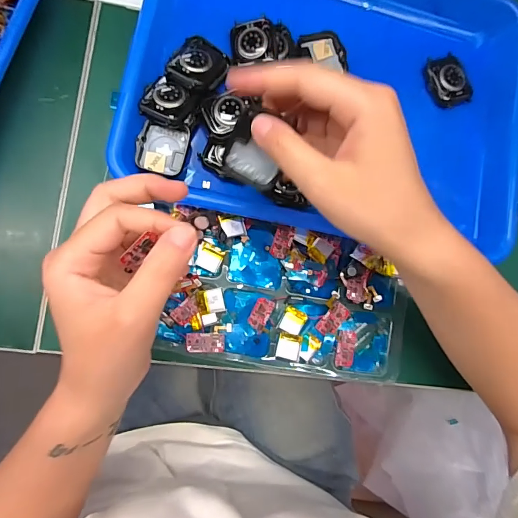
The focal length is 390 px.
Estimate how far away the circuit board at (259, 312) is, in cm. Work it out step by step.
Endpoints: (268, 299), (253, 329)
Actual size ≈ 2.7 cm
Size in pixels = √((268 - 253)² + (329 - 299)²) = 34 px
Distance from the camera = focal length · actual size / size in pixels = 390 · 2.7 / 34 = 31.0 cm
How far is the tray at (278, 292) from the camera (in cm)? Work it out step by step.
Endpoints: (161, 317), (396, 346)
Actual size ≈ 19.2 cm
Size in pixels = √((396 - 161)² + (346 - 317)²) = 237 px
Distance from the camera = focal length · actual size / size in pixels = 390 · 19.2 / 237 = 31.6 cm
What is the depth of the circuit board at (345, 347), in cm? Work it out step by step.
Endpoints: (347, 330), (343, 369)
Actual size ≈ 3.3 cm
Size in pixels = √((347 - 343)² + (369 - 330)²) = 39 px
Distance from the camera = focal length · actual size / size in pixels = 390 · 3.3 / 39 = 33.0 cm
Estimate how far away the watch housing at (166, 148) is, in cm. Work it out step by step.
Endpoints: (136, 143), (186, 155)
Actual size ≈ 4.0 cm
Size in pixels = √((186 - 136)² + (155 - 143)²) = 51 px
Distance from the camera = focal length · actual size / size in pixels = 390 · 4.0 / 51 = 30.6 cm
